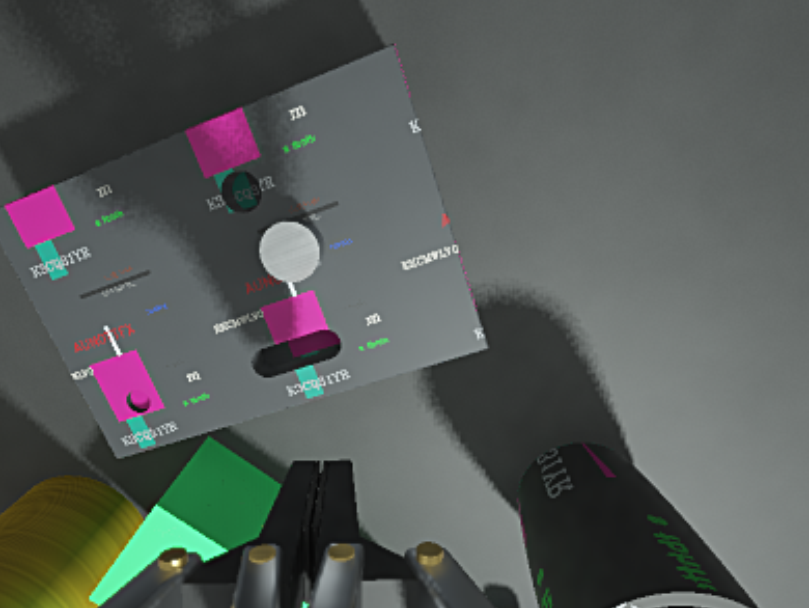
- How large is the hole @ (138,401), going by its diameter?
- Approximately 0.9cm
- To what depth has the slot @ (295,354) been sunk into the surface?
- Approximately 1.2cm
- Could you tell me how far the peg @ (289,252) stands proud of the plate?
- Approximately 1.0cm
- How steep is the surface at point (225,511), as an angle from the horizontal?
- Approximately 90°
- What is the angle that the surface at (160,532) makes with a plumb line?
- Approximately 90°
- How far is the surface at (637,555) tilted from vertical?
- Approximately 1°
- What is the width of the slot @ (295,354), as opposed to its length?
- Approximately 1.1cm
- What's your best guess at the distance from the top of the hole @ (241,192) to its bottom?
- Approximately 1.1cm
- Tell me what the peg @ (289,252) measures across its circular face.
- Approximately 1.8cm
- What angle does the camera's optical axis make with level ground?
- Approximately 75°
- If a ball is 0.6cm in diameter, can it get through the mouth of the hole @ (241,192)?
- Yep
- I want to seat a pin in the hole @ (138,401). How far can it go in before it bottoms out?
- Approximately 0.3cm
